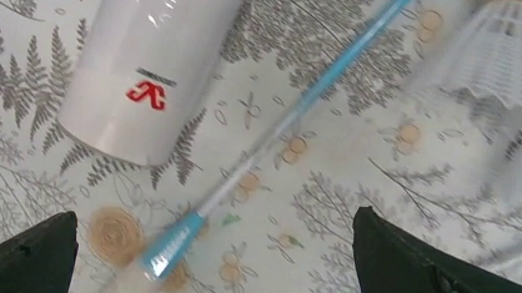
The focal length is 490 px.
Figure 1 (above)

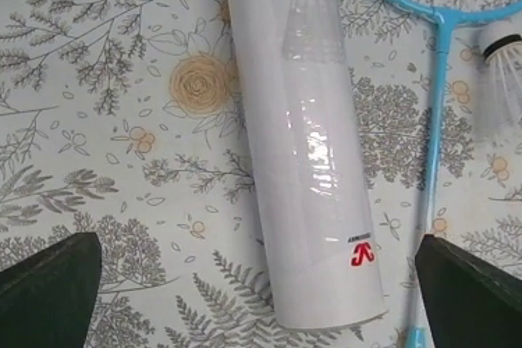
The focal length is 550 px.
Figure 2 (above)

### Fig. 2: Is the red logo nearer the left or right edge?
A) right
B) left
A

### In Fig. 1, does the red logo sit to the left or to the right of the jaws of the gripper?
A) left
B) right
A

